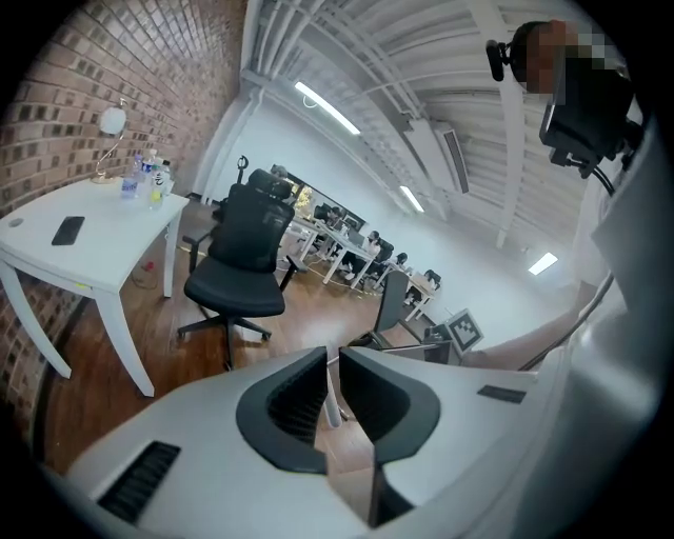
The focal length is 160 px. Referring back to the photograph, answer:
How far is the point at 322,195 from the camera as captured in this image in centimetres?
402.2

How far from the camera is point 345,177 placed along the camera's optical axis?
390.2cm

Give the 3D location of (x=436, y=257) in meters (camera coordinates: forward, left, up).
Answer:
(4.050, -3.004, 0.182)

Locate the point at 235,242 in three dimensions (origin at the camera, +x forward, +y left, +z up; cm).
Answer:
(97.0, 64.7, 14.2)

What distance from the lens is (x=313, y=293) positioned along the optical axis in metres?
2.148

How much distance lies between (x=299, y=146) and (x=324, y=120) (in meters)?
0.810

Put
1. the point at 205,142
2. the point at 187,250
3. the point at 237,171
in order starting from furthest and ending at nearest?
1. the point at 237,171
2. the point at 205,142
3. the point at 187,250

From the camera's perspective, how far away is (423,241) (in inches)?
173.15

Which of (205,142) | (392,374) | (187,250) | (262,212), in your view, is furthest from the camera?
(205,142)

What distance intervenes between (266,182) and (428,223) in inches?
190.00

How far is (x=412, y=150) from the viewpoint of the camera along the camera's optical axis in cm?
217.3

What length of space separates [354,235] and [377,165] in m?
2.250

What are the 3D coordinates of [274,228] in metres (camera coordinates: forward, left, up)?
(1.125, 0.423, 0.258)

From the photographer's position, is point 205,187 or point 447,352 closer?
point 447,352

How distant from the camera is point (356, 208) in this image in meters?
4.614

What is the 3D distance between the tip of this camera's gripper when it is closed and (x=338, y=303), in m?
2.225

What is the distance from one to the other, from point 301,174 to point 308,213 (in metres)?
1.047

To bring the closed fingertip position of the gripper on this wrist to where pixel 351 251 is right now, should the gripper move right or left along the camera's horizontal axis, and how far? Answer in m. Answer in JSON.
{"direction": "right", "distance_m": 0.300}

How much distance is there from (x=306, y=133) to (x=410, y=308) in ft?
15.838

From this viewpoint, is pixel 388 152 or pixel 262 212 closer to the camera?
pixel 262 212

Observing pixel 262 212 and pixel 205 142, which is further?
pixel 205 142

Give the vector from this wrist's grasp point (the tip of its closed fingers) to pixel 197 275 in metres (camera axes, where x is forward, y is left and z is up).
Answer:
(0.521, 0.654, -0.003)

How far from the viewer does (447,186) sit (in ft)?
8.039

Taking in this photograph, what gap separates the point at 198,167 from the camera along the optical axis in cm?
218.4

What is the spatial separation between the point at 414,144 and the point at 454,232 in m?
3.044

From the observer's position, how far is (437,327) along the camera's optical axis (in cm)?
24.5

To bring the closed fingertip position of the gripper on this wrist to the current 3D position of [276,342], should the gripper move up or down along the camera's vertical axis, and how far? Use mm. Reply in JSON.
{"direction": "down", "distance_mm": 582}
